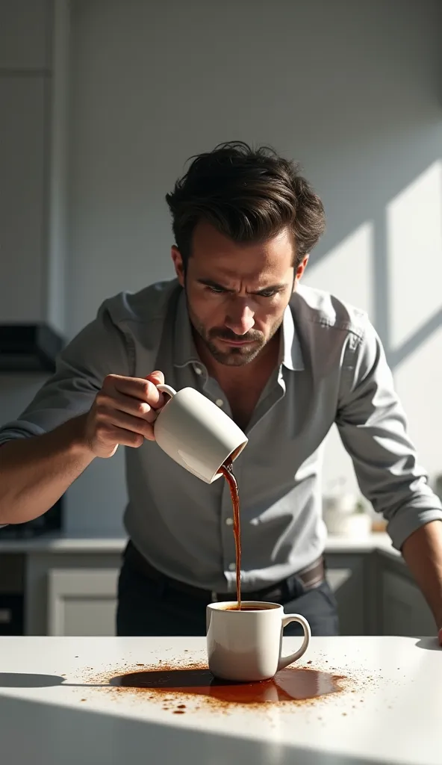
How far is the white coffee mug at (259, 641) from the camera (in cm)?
104.0
